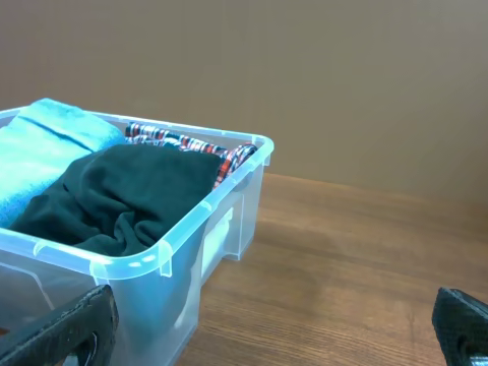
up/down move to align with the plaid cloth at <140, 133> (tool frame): down 5.1 cm
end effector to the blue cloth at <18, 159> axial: 26.3 cm
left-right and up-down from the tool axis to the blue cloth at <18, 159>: left 29.3 cm, then down 5.5 cm
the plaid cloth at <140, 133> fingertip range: 39.9 cm
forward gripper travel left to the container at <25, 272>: 10.1 cm
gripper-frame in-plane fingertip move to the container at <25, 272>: left 17.4 cm, then down 7.6 cm
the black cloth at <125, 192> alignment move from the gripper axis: left 12.9 cm, then down 4.8 cm
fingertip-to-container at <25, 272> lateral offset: left 17.4 cm
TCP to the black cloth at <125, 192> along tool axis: 16.6 cm
